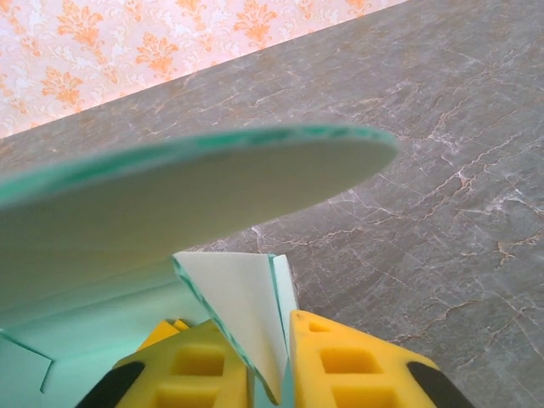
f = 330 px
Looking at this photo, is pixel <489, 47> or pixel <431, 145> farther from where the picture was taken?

pixel <489, 47>

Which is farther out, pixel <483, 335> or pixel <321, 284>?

pixel <321, 284>

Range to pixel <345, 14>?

45.8 cm

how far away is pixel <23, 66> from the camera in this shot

44.0 cm

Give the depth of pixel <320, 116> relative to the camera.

30.2 cm

